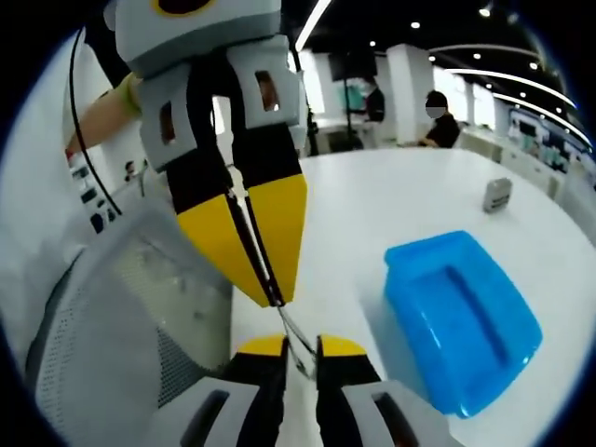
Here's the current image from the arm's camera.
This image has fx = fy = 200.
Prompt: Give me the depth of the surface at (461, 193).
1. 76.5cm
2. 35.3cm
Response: 2

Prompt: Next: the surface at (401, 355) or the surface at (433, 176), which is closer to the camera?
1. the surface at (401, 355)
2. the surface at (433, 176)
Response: 1

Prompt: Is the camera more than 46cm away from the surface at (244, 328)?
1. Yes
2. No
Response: 2

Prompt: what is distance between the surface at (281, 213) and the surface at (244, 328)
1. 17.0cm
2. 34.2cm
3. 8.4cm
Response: 1

